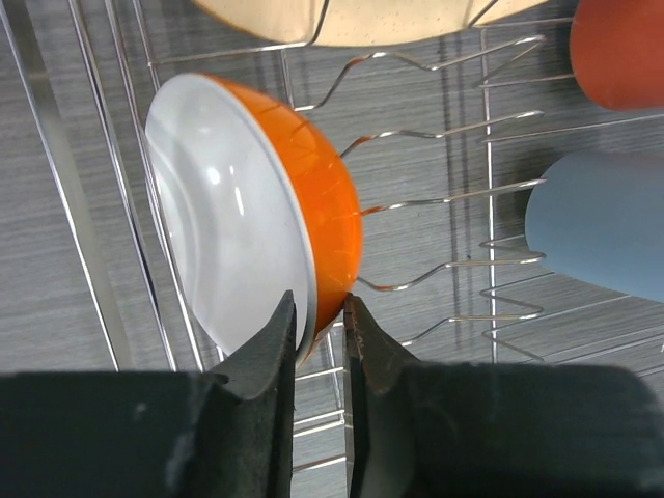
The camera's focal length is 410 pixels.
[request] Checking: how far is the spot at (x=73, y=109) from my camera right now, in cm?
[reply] 20.5 cm
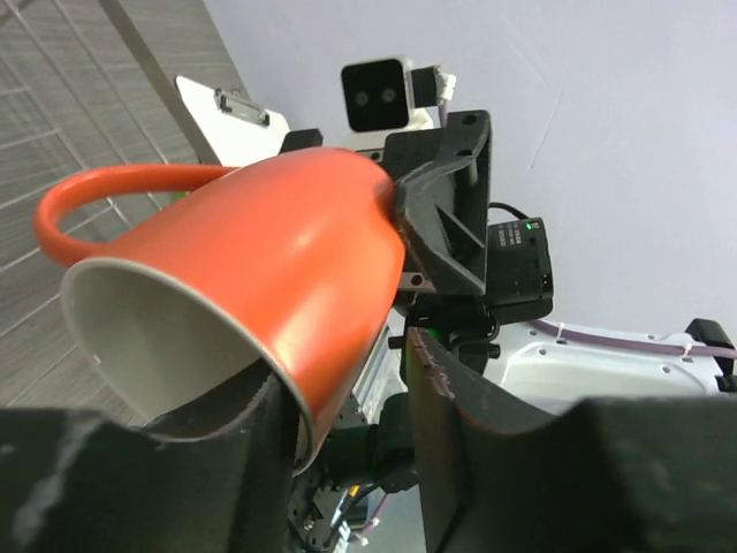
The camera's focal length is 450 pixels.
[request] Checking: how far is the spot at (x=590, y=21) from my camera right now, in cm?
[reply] 54.0 cm
